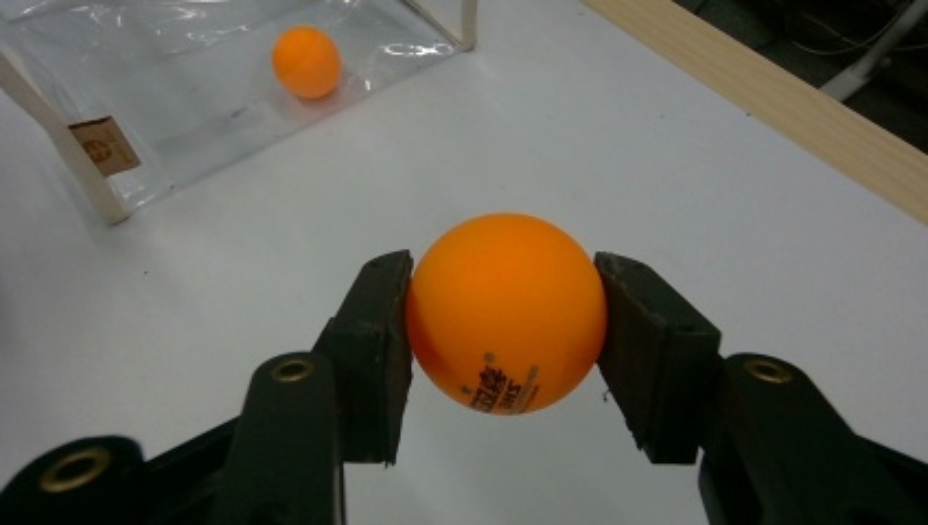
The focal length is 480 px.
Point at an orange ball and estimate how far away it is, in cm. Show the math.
Location: (305, 57)
Edge pixels: (272, 62), (340, 62)
Apparent size = 340 − 272 = 68 px
Physical size ≈ 3.9 cm
Distance = focal length × physical size ÷ apparent size = 480 × 3.9 ÷ 68 = 27.5 cm
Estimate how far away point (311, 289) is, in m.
0.236
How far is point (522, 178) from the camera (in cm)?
27.8
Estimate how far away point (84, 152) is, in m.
0.214
